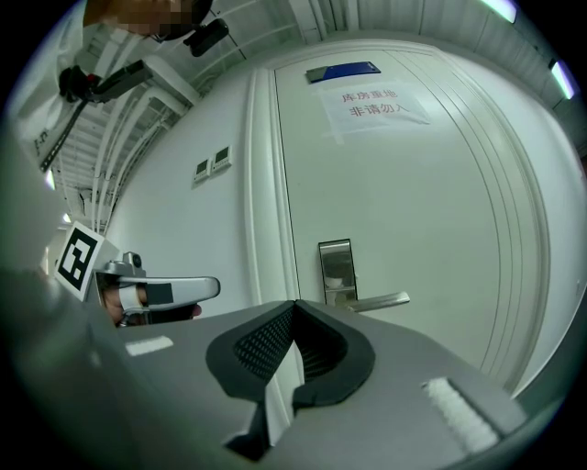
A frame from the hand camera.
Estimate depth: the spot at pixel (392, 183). 0.264 m
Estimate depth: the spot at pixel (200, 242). 0.428 m
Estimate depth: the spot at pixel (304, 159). 0.338 m
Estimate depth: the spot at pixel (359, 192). 0.287 m
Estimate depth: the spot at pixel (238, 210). 0.381 m
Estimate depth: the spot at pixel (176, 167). 0.563 m
